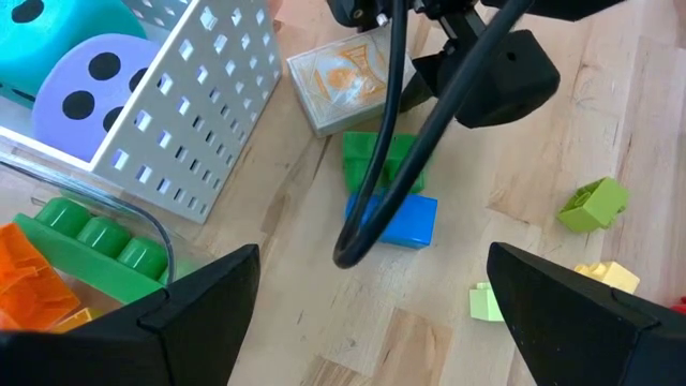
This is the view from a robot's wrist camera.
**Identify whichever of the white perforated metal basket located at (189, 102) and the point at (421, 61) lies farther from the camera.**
The point at (421, 61) is more distant.

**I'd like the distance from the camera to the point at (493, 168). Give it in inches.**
Maybe 10.7 inches.

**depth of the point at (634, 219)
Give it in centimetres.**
Approximately 26.4 centimetres.

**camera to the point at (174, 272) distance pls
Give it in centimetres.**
It's roughly 22.3 centimetres from the lens.

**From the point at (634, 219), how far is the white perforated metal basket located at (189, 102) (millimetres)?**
It comes to 322 millimetres.

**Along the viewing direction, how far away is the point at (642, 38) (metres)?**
Looks like 0.307 metres.

